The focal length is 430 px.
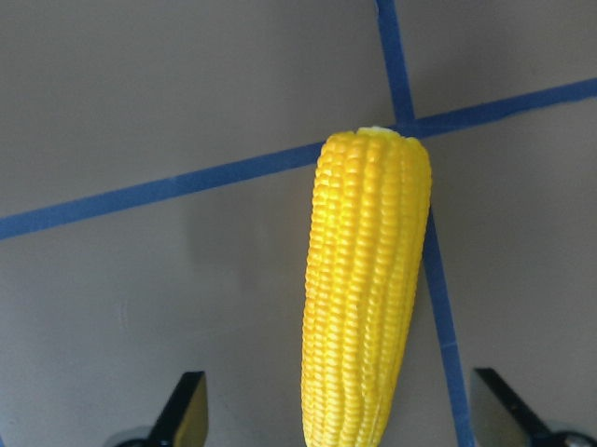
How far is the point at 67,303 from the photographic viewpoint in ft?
0.688

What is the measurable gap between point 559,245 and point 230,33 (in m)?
0.201

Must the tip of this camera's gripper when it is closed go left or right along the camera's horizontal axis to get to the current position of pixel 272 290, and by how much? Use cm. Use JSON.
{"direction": "left", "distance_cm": 2.7}

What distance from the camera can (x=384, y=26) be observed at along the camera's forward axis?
205mm

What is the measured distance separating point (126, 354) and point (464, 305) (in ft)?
0.583

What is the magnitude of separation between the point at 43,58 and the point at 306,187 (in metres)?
0.132

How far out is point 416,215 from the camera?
0.583 ft

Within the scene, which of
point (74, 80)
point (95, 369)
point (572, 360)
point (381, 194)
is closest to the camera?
point (381, 194)

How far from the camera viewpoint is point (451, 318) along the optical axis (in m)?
0.233

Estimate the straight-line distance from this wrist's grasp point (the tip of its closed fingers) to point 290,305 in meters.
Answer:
0.066

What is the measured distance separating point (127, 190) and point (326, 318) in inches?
4.36

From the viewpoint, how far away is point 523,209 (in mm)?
227

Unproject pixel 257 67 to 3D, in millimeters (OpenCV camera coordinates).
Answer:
(-21, -73, 202)

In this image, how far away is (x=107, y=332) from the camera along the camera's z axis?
214 millimetres

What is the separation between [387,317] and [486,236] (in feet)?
0.273

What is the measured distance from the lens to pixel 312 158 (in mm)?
212

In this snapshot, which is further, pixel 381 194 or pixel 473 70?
pixel 473 70

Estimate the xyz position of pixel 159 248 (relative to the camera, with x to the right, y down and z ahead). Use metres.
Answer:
(-0.070, 0.012, 0.210)

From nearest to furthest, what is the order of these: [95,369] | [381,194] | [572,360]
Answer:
[381,194] < [95,369] < [572,360]

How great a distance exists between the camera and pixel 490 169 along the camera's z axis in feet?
0.728

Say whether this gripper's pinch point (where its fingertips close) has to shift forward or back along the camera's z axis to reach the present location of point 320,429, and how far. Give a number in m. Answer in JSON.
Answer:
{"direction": "forward", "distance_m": 0.035}

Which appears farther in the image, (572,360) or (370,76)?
(572,360)

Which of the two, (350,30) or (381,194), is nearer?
(381,194)

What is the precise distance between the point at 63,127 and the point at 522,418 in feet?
0.690

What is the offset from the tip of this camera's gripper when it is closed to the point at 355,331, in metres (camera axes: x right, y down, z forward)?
(0.010, -0.013, 0.019)

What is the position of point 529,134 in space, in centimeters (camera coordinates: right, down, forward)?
(11.6, -4.5, 22.1)

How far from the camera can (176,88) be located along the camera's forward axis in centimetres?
20.0
